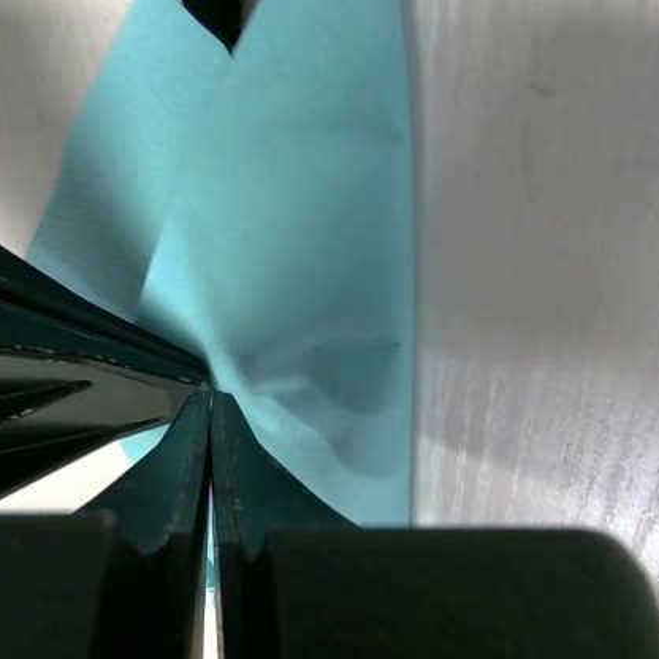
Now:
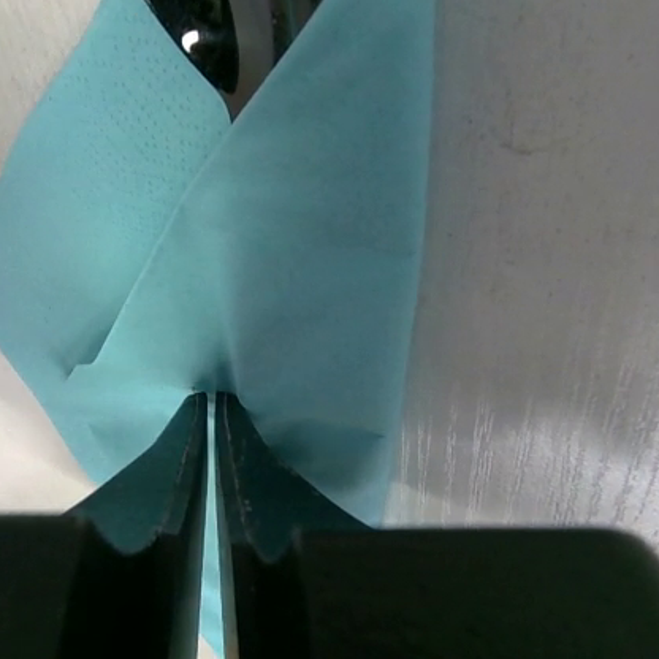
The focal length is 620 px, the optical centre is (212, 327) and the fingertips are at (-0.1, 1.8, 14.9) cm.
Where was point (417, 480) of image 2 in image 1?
[436, 430]
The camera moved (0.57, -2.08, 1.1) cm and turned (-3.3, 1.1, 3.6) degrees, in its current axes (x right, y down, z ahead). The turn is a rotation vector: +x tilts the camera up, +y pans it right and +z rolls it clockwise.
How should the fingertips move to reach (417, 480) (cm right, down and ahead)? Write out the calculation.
In image 1: (436, 430)
Lens distortion: small
With the camera's turn undone = (436, 430) rotated by (3.3, -1.1, -3.6) degrees = (426, 379)
Parallax in y = 379 - 480 = -101 px
Pixels from centre = 379 - 327 = 52 px
Depth = (focal length * move down - pixels from centre * move ahead) / parallax = (620 * (-2.08) - 52 * 1.1) / (-101) = (-1289.6 - 57.2) / (-101) = -1346.8 / (-101) = 13.3 cm
Right of the camera = (x - centre x) * depth / focal length = (417 - 212) * 13.3 / 620 = 4.4 cm
Down from the camera = (y - centre y) * depth / focal length = (480 - 327) * 13.3 / 620 = 3.3 cm
From the fingertips = (right, down, depth) - fingertips = (4.4, 3.3, 13.3) - (-0.1, 1.8, 14.9) = (4.5, 1.5, -1.6) cm
Would the fingertips close on that exact spot? maybe
